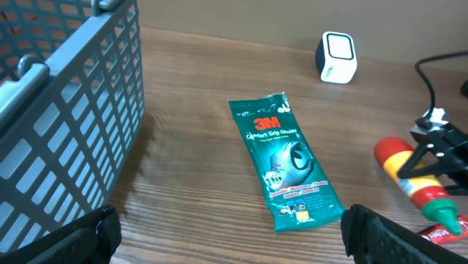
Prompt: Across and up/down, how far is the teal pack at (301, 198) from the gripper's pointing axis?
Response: Go 0.11 metres right and 0.20 metres down.

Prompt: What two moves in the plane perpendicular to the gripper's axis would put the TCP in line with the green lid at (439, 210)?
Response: Move the gripper 0.29 metres right and 0.17 metres down.

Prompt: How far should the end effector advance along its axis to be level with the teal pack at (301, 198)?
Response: About 0.24 metres along the axis.

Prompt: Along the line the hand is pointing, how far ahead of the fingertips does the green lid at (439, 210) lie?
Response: The green lid at (439, 210) is 0.18 metres ahead.

